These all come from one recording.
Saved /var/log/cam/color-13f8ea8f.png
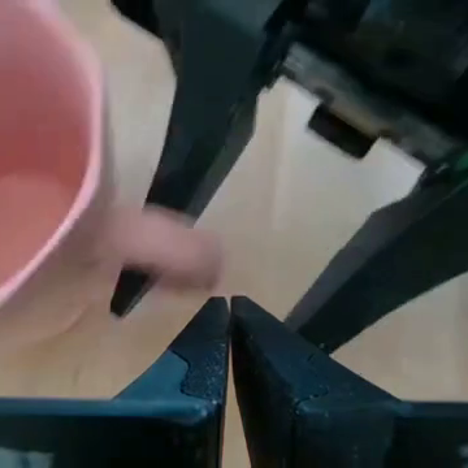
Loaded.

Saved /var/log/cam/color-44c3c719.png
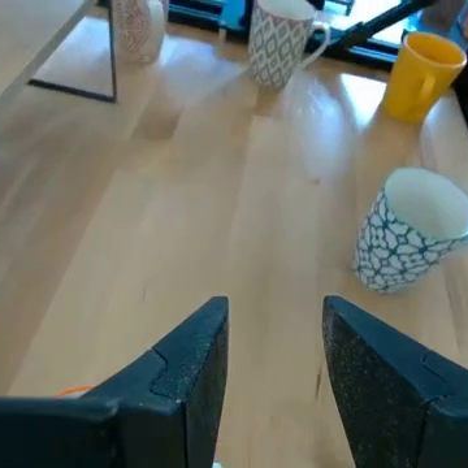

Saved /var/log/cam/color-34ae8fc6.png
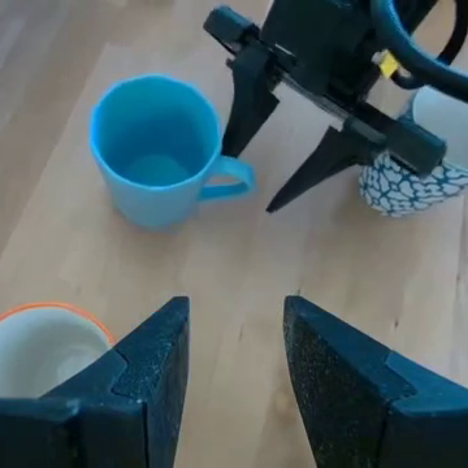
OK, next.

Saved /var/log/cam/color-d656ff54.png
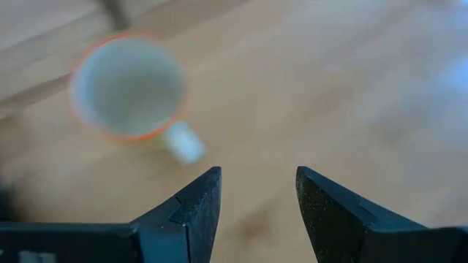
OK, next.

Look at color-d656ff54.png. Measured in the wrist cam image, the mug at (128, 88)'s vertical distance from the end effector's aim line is 0.9 in up.
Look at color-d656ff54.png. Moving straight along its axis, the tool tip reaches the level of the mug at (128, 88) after 4.1 in.
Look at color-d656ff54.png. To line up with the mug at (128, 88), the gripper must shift left.
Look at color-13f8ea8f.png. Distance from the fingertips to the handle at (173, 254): 0.8 in.
